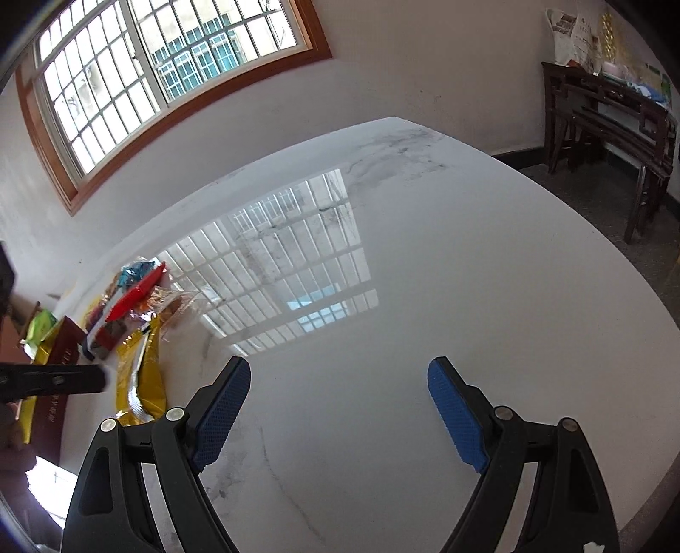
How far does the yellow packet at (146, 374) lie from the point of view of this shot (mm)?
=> 148 millimeters
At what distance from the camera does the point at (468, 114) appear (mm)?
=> 1028 millimeters
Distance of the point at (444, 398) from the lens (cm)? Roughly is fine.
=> 9 centimeters
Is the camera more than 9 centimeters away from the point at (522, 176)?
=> yes
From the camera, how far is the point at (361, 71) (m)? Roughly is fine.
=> 0.83 meters
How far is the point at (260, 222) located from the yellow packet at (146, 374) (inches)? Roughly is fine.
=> 8 inches
